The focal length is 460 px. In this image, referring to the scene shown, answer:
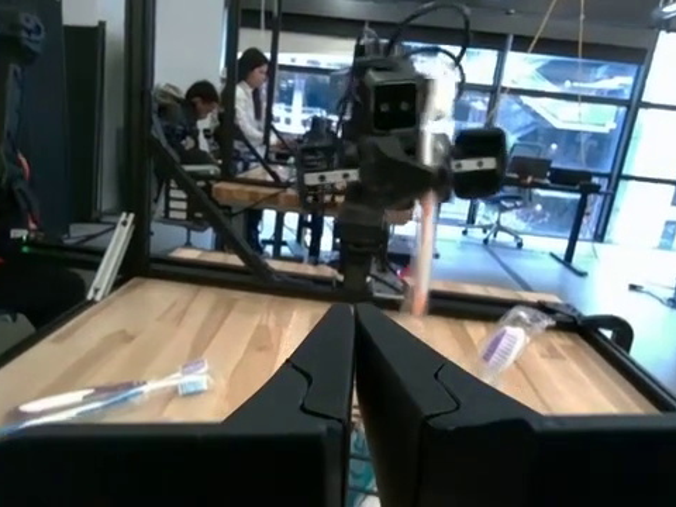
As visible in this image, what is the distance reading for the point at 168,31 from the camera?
3.563 meters

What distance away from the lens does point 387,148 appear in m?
0.374

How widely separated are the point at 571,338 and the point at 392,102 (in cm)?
51.6

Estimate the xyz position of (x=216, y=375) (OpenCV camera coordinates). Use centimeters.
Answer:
(-13.5, 13.4, 49.9)

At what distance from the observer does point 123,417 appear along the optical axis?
0.409 meters

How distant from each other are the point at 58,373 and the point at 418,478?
50.6 cm

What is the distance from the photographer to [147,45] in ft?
2.160

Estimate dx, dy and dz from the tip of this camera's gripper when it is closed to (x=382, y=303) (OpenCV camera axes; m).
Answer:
(0.064, 0.062, 0.629)

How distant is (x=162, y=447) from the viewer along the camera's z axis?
33 millimetres

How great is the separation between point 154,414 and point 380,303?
40.5 cm

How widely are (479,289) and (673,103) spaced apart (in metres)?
4.581

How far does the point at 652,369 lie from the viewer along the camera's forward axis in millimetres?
2400

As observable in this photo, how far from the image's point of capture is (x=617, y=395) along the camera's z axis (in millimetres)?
563

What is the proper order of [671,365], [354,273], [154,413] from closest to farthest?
[154,413], [354,273], [671,365]

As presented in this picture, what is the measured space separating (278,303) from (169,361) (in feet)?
0.744

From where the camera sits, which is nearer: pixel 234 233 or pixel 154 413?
pixel 154 413

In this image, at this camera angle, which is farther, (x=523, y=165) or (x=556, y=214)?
(x=556, y=214)

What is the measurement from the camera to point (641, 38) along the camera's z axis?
13.461 feet

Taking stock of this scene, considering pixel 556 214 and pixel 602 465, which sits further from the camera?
pixel 556 214

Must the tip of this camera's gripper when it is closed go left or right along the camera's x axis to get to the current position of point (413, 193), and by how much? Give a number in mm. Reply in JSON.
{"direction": "right", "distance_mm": 56}

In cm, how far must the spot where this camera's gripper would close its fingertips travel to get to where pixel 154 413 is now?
38.4

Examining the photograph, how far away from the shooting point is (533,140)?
4.444m

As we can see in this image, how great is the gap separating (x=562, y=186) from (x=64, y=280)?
4243 mm

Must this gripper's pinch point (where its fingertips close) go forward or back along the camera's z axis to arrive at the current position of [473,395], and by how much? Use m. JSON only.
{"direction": "back", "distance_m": 0.044}

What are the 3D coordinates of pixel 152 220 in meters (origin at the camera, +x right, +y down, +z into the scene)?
(-0.303, -0.054, 0.732)

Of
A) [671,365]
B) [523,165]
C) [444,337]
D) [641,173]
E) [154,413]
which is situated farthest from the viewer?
[641,173]

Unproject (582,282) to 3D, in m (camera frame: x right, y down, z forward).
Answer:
(1.927, 0.227, 3.693)
